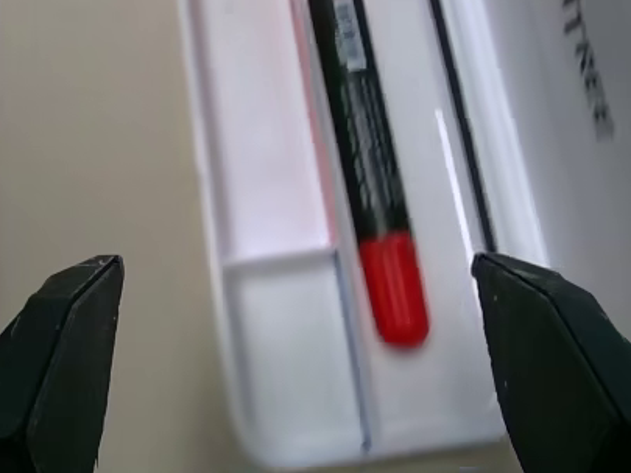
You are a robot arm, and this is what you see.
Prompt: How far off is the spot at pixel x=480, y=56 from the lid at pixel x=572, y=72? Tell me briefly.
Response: The distance is about 0.045 m.

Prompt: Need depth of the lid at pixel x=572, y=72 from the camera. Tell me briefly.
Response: It's roughly 0.150 m from the lens.

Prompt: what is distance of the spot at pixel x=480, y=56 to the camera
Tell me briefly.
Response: The depth is 0.191 m.

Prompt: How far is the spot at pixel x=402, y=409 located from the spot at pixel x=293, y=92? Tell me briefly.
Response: ~0.105 m

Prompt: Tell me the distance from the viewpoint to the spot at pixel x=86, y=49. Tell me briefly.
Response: Estimated at 0.206 m.

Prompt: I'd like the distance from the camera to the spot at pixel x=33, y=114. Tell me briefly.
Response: It's roughly 0.200 m from the lens.

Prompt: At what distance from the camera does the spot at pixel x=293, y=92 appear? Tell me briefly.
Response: It's roughly 0.202 m from the lens.

